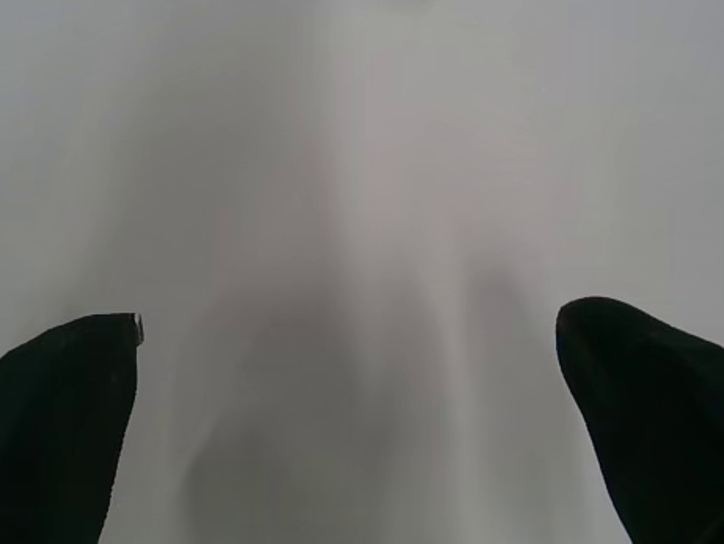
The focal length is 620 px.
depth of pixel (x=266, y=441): 4.7 inches
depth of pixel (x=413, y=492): 4.7 inches
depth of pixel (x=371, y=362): 5.2 inches
